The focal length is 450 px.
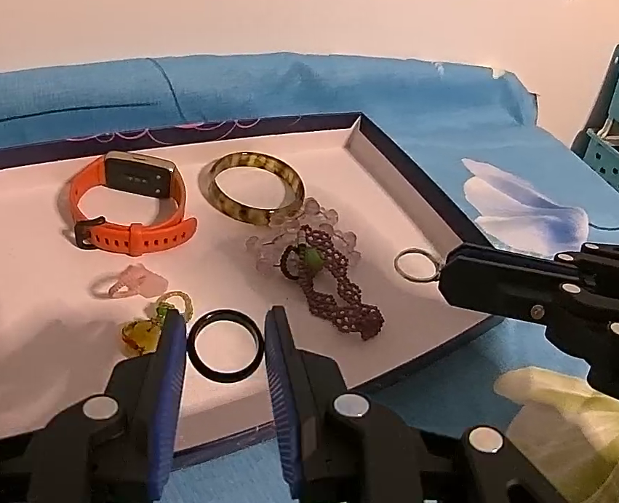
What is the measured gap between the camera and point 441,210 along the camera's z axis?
0.956 ft

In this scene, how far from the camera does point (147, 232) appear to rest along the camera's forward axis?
0.694 feet

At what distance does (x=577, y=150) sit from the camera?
909 mm

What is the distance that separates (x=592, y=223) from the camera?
387 mm

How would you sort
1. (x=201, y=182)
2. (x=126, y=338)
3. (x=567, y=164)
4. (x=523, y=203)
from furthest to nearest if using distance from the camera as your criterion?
(x=567, y=164), (x=523, y=203), (x=201, y=182), (x=126, y=338)

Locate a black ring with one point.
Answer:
(224, 356)

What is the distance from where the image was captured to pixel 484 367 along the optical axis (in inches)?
9.27

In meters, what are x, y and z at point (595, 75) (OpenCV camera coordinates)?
(0.629, -0.340, 0.757)

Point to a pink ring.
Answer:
(132, 283)

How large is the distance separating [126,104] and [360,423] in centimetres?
28.7

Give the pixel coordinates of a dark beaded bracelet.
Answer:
(332, 282)

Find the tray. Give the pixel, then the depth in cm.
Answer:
[408,169], 31.0 cm

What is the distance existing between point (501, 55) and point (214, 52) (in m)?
0.414

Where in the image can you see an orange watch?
(132, 205)

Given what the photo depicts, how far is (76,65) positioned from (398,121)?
12.27 inches

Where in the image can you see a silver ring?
[415, 265]

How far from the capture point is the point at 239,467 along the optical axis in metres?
0.165

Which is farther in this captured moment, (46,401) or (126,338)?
(126,338)

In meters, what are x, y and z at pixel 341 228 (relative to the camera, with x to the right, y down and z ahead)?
(0.020, -0.014, 0.280)

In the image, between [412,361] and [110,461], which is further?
[412,361]

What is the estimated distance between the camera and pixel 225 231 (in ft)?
0.820

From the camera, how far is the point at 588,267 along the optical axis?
15.5 cm
